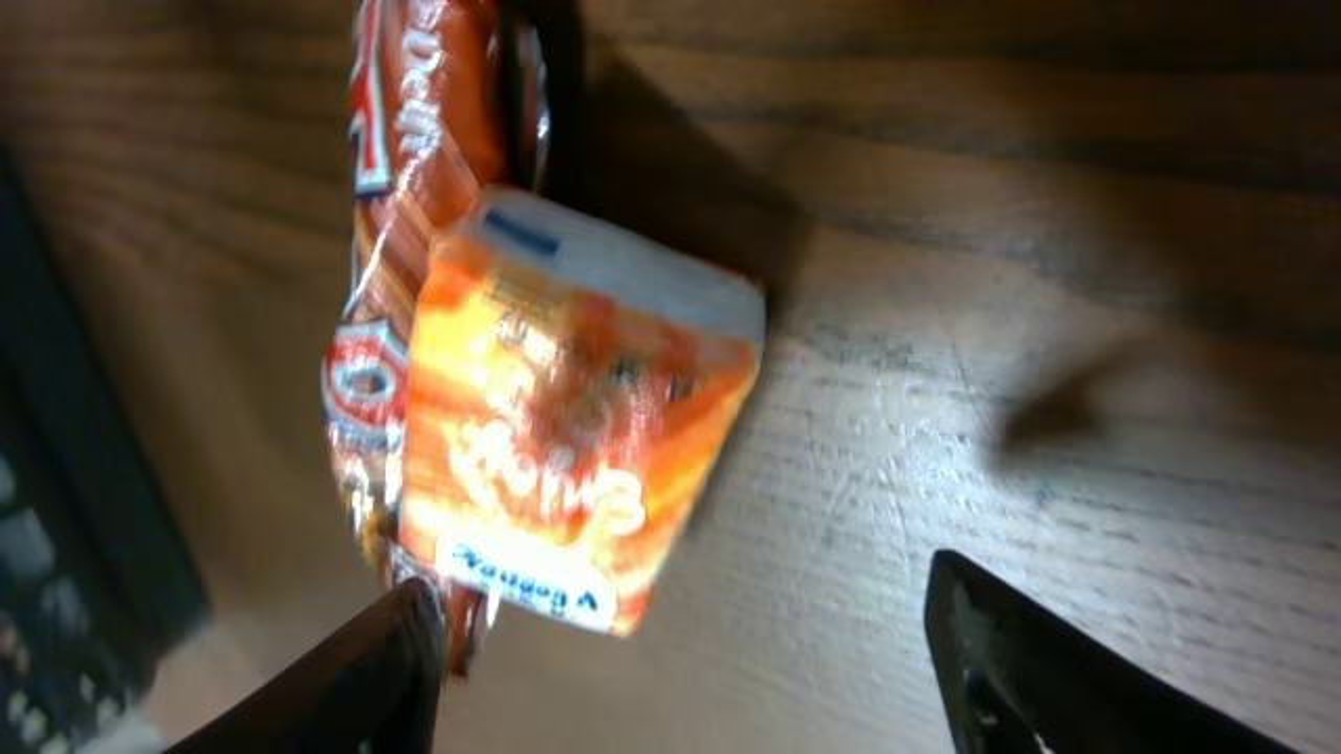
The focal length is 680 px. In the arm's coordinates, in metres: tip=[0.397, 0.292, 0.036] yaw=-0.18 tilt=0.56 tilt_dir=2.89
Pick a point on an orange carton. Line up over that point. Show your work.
Orange carton: pixel (568, 442)
Going straight down, the gripper lands at: (783, 489)
Gap right in the image ≈ -0.020 m
Gap up in the image ≈ 0.021 m
Image right, in the arm's axes = (cos(yaw), sin(yaw)) = (cos(-0.18), sin(-0.18)) = (0.984, -0.179)
Image up, in the arm's axes = (-sin(yaw), cos(yaw)) = (0.179, 0.984)
Move = gap right · image right + gap up · image up = -0.020 · (0.984, -0.179) + 0.021 · (0.179, 0.984) = (-0.016, 0.024) m
Goal = tip + move = (0.397, 0.292) + (-0.016, 0.024) = (0.381, 0.316) m
Distance to move = √((-0.016)² + 0.024²) = 0.029 m
Lined up to begin with (within 0.02 m)? 0.029 ≥ 0.02, so no
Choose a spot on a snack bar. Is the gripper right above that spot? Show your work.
Snack bar: pixel (422, 126)
Going straight down, the gripper lands at: (783, 489)
Gap right in the image ≈ -0.051 m
Gap up in the image ≈ 0.064 m
Image right, in the arm's axes = (cos(yaw), sin(yaw)) = (cos(-0.18), sin(-0.18)) = (0.984, -0.179)
Image up, in the arm's axes = (-sin(yaw), cos(yaw)) = (0.179, 0.984)
Move = gap right · image right + gap up · image up = -0.051 · (0.984, -0.179) + 0.064 · (0.179, 0.984) = (-0.039, 0.072) m
Goal = tip + move = (0.397, 0.292) + (-0.039, 0.072) = (0.358, 0.364) m
Distance to move = √((-0.039)² + 0.072²) = 0.082 m
Lined up (within 0.02 m)? 0.082 ≥ 0.02, so no
